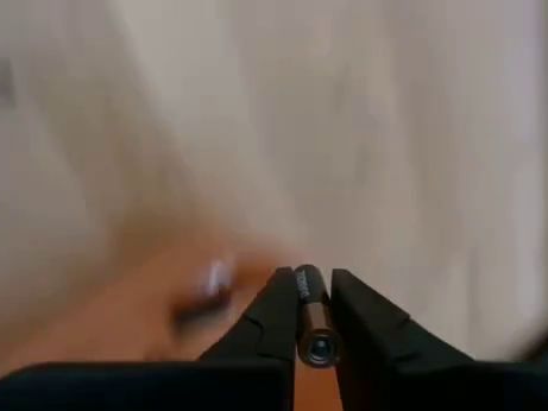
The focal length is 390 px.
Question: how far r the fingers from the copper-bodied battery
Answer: 3.3cm

